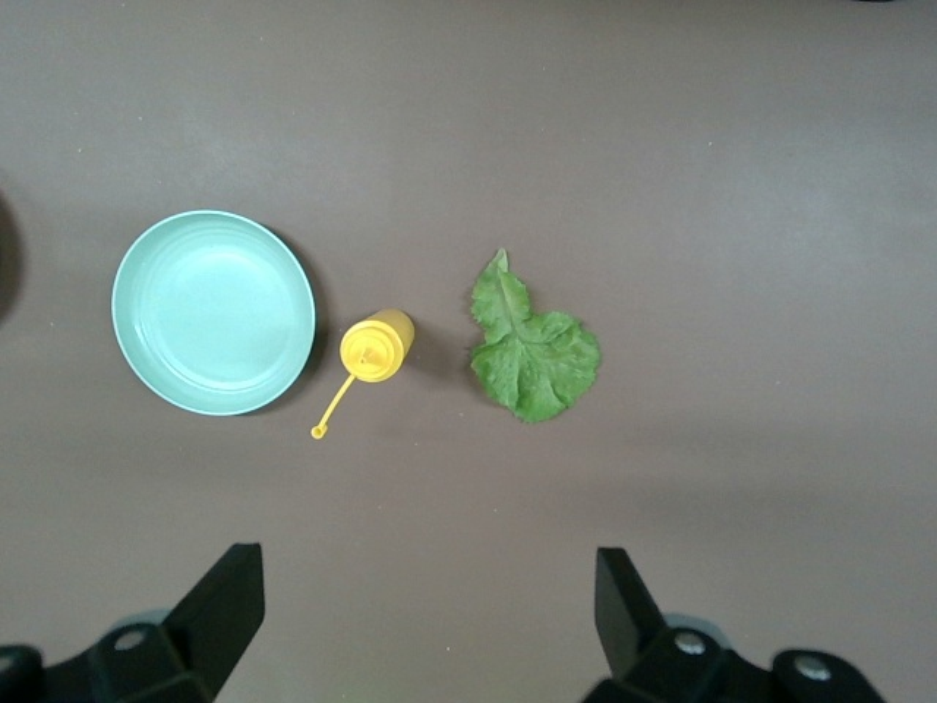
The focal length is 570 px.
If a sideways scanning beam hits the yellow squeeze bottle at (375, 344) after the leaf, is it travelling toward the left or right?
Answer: left
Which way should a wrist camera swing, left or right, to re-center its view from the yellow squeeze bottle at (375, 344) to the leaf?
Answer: right
